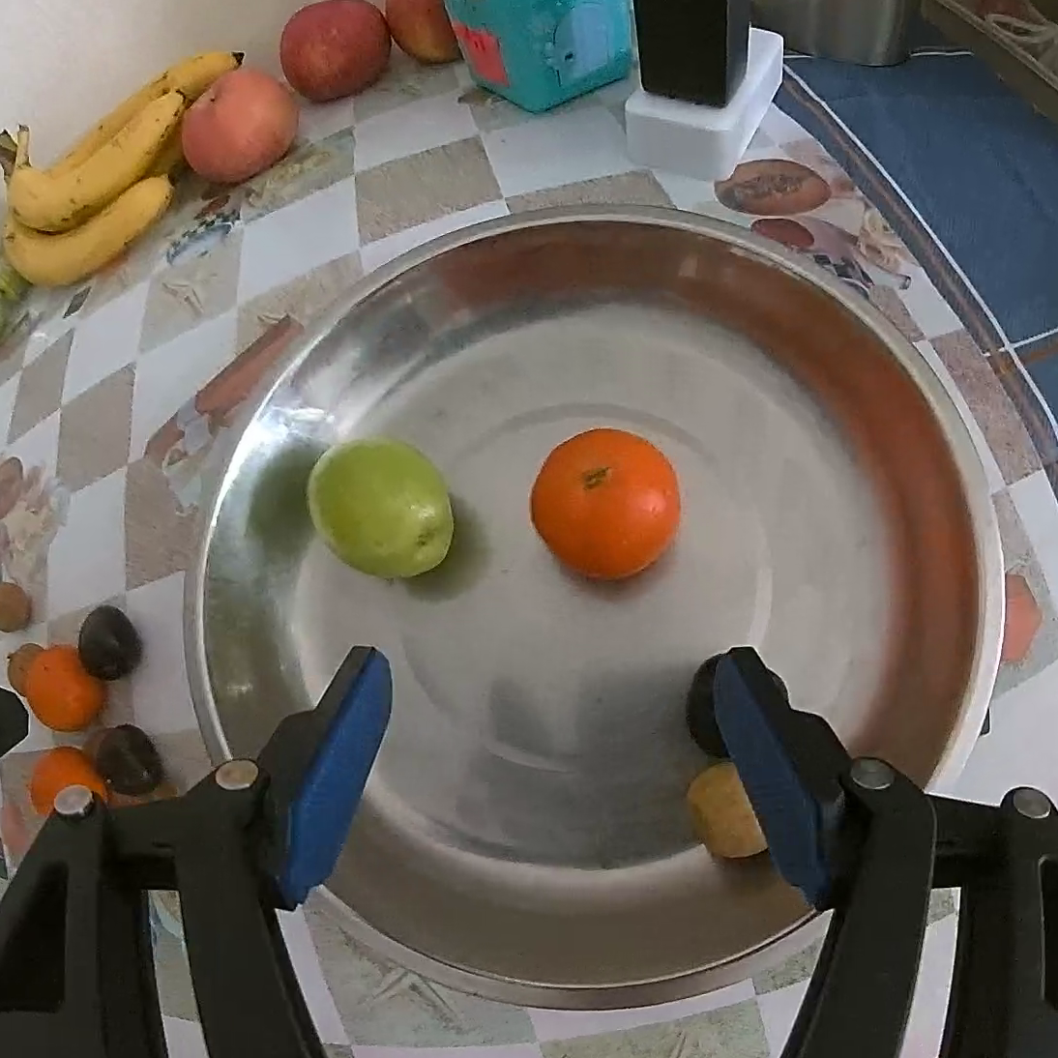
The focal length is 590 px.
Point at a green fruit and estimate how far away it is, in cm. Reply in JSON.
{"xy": [376, 496], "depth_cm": 15.7}
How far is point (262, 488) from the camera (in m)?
0.18
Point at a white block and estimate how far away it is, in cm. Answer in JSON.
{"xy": [688, 138], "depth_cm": 20.8}
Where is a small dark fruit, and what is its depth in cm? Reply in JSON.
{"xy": [107, 640], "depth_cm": 17.4}
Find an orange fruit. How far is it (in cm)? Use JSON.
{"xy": [607, 491], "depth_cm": 14.6}
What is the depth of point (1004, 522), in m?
0.15
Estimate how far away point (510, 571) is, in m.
0.18
